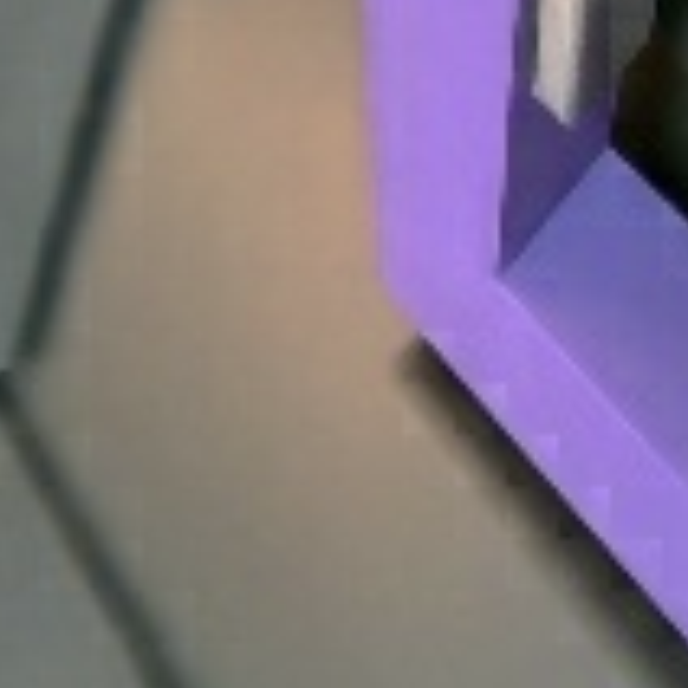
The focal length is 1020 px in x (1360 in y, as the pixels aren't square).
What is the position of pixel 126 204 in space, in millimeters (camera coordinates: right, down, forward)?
(-70, -35, 333)

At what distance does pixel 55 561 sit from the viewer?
0.362 m

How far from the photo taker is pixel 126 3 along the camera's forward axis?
0.322 metres

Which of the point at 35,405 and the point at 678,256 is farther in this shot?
the point at 35,405

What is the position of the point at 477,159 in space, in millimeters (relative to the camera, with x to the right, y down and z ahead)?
(21, -22, 156)

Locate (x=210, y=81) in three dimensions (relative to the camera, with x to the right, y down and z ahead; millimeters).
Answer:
(-39, -59, 301)

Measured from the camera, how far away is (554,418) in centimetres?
18.1

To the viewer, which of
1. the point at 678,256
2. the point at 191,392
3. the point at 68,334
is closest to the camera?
the point at 678,256

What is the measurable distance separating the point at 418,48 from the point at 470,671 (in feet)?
0.488

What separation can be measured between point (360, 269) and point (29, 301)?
144 mm

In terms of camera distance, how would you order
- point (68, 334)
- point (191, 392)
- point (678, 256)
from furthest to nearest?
point (68, 334) → point (191, 392) → point (678, 256)

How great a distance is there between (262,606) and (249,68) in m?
0.119

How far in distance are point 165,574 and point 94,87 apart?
121mm

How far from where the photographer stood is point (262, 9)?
0.933ft

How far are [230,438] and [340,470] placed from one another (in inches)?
1.71

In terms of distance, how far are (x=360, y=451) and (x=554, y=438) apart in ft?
0.333

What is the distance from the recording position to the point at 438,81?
153 mm

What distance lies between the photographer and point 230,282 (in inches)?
12.04

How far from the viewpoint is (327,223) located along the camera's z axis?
278mm

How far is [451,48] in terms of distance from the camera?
0.475 feet

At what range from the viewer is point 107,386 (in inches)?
13.81

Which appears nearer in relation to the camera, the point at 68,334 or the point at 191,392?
the point at 191,392
